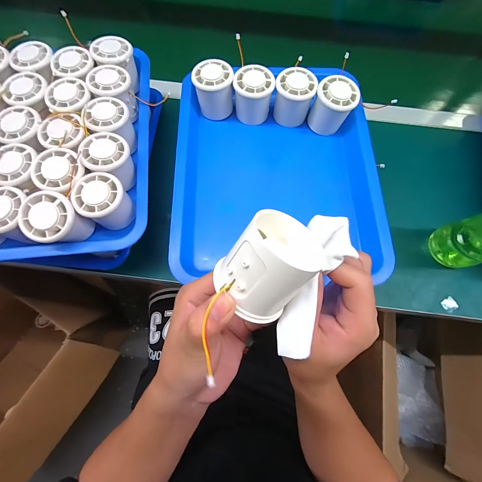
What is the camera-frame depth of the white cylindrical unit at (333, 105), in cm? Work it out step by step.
Edges: (350, 78), (310, 129)
Actual size across the line of sight ≈ 9.3 cm
Size in the image = √((350 − 310)² + (129 − 78)²) = 65 px
Focal length ≈ 240 px
Depth = focal length × actual size ÷ size in the image = 240 × 9.3 ÷ 65 = 34.3 cm
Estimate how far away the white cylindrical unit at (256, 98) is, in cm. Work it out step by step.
Edges: (253, 64), (253, 125)
Actual size across the line of sight ≈ 8.9 cm
Size in the image = 125 − 64 = 61 px
Depth = focal length × actual size ÷ size in the image = 240 × 8.9 ÷ 61 = 35.0 cm
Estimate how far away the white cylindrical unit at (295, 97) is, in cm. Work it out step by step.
Edges: (295, 66), (295, 127)
Actual size across the line of sight ≈ 9.0 cm
Size in the image = 127 − 66 = 61 px
Depth = focal length × actual size ÷ size in the image = 240 × 9.0 ÷ 61 = 35.4 cm
